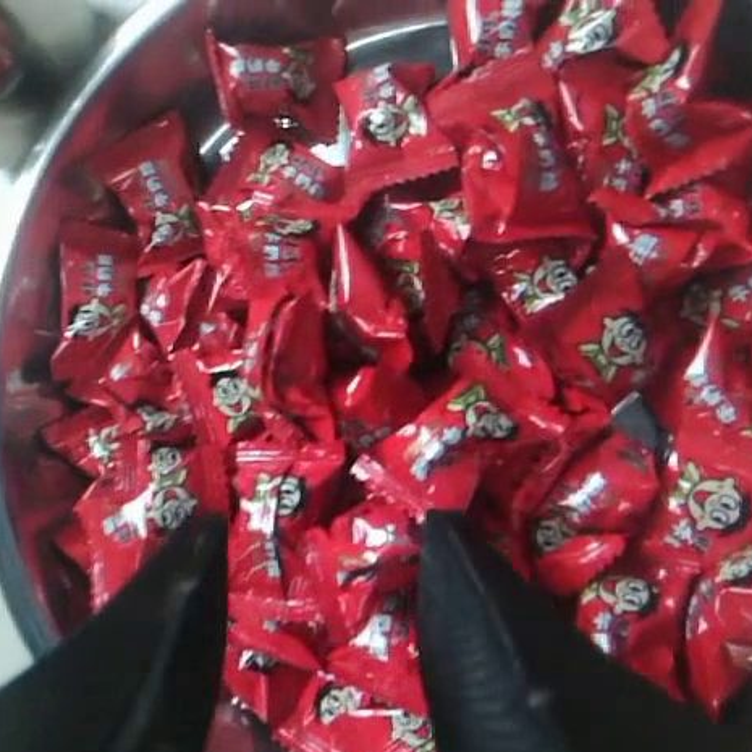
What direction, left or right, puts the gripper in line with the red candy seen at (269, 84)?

Left

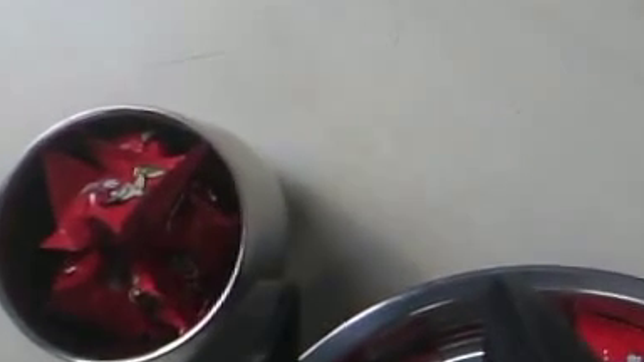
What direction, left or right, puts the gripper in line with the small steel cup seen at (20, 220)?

Left

